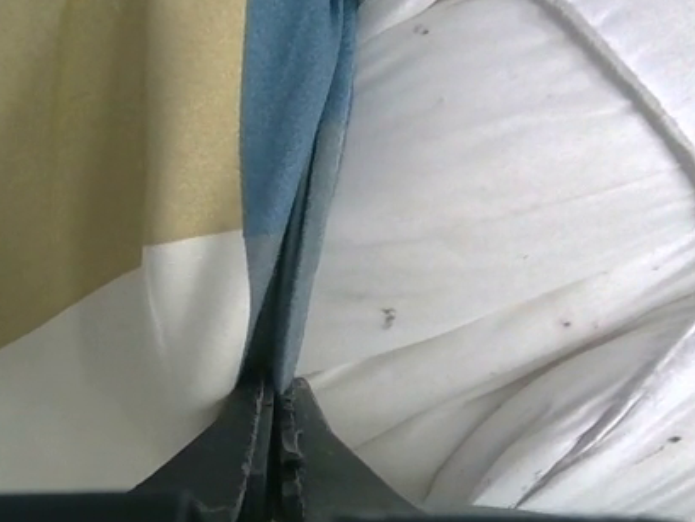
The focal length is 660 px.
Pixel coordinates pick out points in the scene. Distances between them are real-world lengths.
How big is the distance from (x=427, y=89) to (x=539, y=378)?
2.79 inches

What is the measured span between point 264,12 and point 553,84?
60mm

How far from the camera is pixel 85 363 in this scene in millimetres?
144

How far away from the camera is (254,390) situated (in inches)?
5.06

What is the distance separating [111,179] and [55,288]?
2.9 cm

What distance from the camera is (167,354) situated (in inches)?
5.29

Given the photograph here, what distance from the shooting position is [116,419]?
14.5 centimetres

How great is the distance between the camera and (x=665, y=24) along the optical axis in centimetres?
14.0

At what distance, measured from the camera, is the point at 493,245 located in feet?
0.468

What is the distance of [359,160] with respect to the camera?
139 mm

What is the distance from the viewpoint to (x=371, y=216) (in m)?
0.139

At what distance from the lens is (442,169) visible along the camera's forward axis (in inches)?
5.48

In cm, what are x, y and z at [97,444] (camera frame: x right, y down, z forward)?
(-5.9, 4.3, 14.8)

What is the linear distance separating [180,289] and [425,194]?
0.175 ft

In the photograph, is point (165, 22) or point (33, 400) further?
point (33, 400)

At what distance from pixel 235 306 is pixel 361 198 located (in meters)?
0.034

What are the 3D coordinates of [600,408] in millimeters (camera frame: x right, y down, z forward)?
(57, 34, 152)

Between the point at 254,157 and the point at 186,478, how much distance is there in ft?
0.219

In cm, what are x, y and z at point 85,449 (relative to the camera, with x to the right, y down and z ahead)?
(-6.2, 4.4, 14.8)

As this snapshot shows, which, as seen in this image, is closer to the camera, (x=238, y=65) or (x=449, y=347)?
(x=238, y=65)

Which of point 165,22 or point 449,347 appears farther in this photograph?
point 449,347
